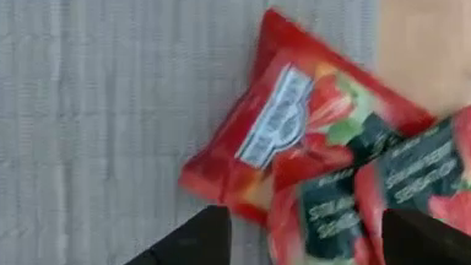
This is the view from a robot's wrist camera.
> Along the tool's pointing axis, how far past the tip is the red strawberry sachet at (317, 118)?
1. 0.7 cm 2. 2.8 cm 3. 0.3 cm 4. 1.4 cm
2
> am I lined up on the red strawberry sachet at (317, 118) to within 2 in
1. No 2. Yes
2
